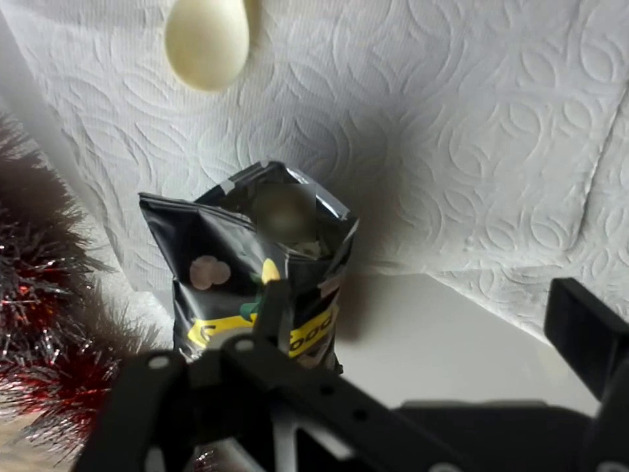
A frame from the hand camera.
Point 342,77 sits 0.23 meters from the camera.
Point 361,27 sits 0.21 meters from the camera.
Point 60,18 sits 0.21 meters from the camera.
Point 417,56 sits 0.22 meters from the camera.
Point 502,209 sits 0.28 meters from the camera.
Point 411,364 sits 0.37 meters from the camera.
